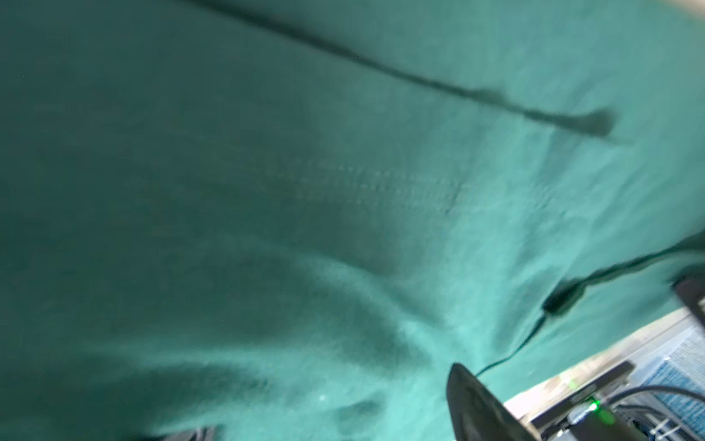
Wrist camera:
Determine the additional camera distance of point (623,372) over point (275,141). No need to be exact. Answer: 37 centimetres.
Distance between point (374,394) and point (623,372) please
No need to be exact. Answer: 49 centimetres.
please estimate depth for point (374,394)
No need to be exact. Answer: 13 centimetres.
Point (615,303) further away than point (567,387)? True or false? Answer: False.
Estimate how far from the lens point (528,232) is. No need to be exact. Answer: 11 centimetres.
At what distance from the camera does point (526,93) appear? No need to be exact. Answer: 7 centimetres.
Please determine how far apart point (567,387) and point (528,232) are. No need to be exact. Answer: 39 centimetres.
